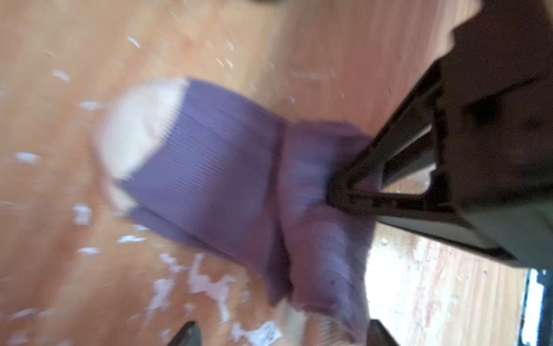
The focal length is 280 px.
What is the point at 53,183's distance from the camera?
162mm

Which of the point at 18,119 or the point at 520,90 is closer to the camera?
the point at 520,90

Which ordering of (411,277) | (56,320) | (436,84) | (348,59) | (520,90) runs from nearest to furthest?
(520,90), (436,84), (56,320), (411,277), (348,59)

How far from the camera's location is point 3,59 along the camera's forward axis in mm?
174

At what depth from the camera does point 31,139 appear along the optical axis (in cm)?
16.6

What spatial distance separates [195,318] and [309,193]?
8.9 centimetres

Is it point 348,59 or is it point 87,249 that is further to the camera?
point 348,59

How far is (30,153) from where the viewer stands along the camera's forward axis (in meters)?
0.16

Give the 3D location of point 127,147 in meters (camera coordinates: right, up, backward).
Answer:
(-0.085, 0.014, -0.163)

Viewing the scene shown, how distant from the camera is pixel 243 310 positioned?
0.521 feet

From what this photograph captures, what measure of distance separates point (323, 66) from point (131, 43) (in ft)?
0.42

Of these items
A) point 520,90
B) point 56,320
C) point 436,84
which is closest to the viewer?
point 520,90

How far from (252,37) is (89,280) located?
0.556 ft

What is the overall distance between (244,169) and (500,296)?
17.6cm

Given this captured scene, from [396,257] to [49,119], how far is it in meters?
0.22

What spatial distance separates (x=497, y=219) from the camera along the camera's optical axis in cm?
7.1

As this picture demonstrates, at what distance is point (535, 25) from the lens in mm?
61

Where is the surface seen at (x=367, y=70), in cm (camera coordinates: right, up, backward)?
(6.4, 6.7, -19.8)

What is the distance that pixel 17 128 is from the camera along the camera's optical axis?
166mm

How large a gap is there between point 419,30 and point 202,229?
0.20 m

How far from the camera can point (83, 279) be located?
0.15m

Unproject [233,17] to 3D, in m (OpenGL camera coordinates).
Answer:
(-0.030, 0.100, -0.196)

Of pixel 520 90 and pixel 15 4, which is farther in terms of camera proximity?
pixel 15 4
